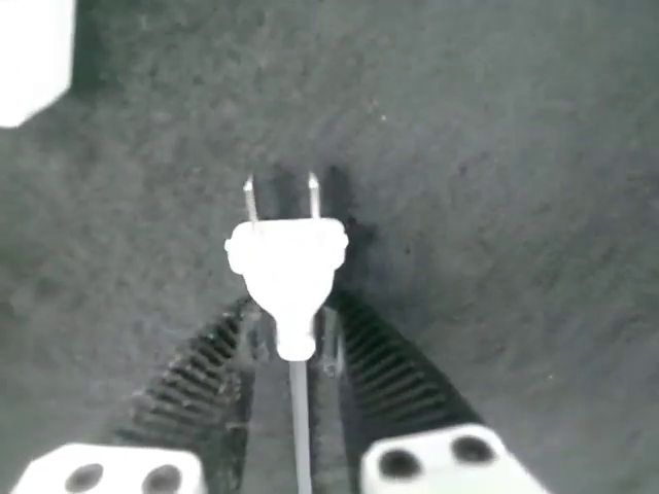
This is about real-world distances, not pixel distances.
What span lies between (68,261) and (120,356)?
0.035 metres

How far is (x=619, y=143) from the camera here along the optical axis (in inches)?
3.69

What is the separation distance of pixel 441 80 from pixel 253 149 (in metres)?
0.040

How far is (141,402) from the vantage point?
0.088 meters

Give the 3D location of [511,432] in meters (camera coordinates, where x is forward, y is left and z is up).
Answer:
(0.144, -0.057, -0.059)

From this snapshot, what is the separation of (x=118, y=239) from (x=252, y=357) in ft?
0.145

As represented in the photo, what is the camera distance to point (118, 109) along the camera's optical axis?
0.319ft

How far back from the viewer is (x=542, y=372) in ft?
0.425

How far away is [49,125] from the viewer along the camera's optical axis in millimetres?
100

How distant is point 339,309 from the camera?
11.3 cm

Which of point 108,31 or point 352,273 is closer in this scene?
point 108,31

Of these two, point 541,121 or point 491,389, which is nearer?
point 541,121

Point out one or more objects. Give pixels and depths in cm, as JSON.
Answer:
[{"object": "white two-prong plug", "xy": [287, 256], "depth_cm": 9.8}, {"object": "white socket", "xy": [31, 50], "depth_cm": 8.5}]

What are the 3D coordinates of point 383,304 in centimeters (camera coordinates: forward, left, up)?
(12.0, -1.5, -1.7)

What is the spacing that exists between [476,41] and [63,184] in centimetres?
9.3

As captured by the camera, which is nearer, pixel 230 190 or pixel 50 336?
pixel 230 190

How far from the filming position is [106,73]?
93 mm

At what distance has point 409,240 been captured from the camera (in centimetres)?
11.0
